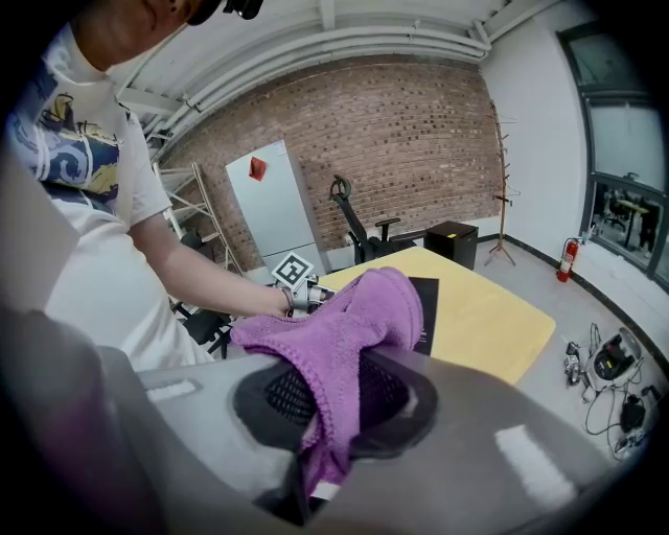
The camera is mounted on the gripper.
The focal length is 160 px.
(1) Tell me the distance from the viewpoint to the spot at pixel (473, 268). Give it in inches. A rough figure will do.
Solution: about 53 inches
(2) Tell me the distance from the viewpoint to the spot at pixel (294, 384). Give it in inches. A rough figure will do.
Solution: about 3 inches
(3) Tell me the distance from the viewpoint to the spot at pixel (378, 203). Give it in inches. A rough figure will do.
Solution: about 63 inches
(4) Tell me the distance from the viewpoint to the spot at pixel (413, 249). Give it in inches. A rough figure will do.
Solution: about 26 inches
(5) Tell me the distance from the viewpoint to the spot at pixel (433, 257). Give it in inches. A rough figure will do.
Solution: about 22 inches
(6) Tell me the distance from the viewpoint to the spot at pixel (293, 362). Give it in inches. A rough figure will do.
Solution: about 3 inches
